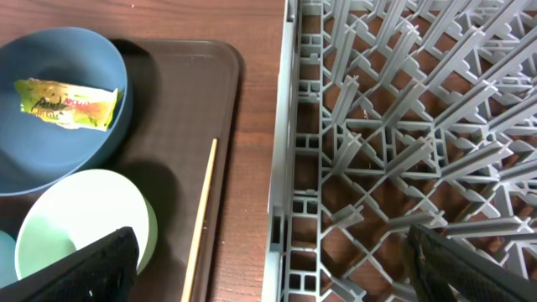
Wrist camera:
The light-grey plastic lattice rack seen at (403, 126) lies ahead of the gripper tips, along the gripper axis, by 20.0 centimeters.
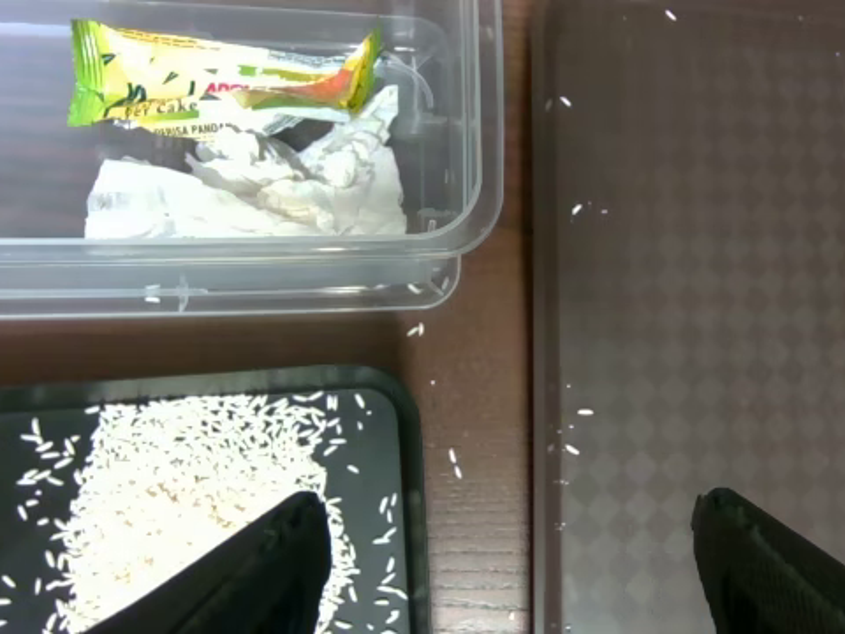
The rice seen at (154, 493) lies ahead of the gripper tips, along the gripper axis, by 10.6 centimeters.
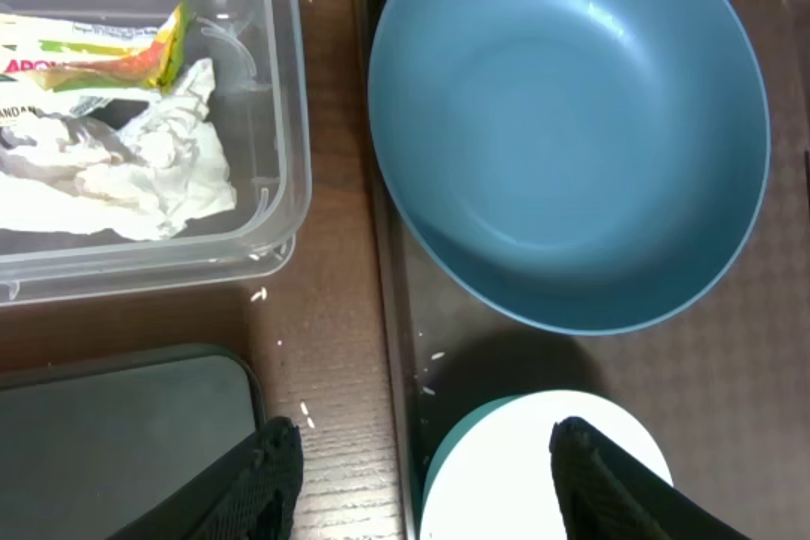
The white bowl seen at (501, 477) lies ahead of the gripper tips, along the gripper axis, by 9.1 centimeters.
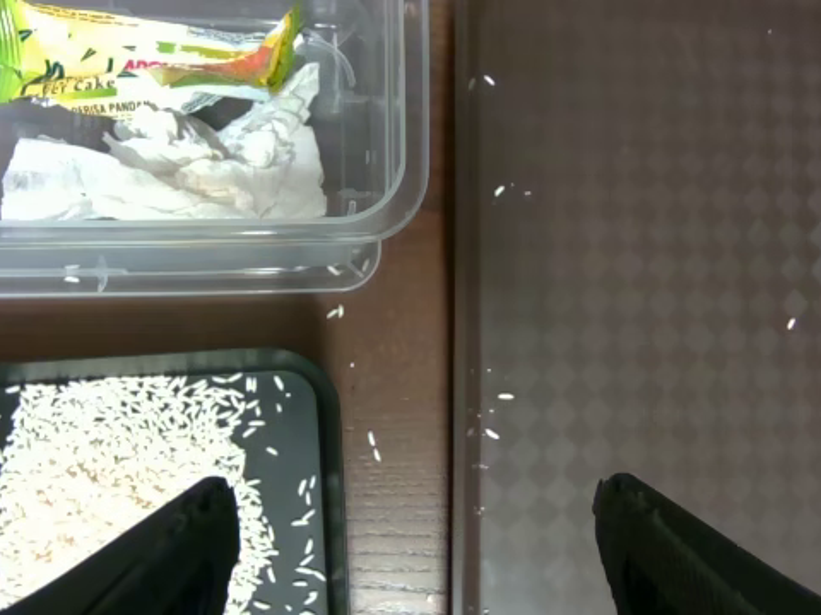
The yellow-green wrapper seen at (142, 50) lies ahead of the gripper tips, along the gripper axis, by 18.6 centimeters.
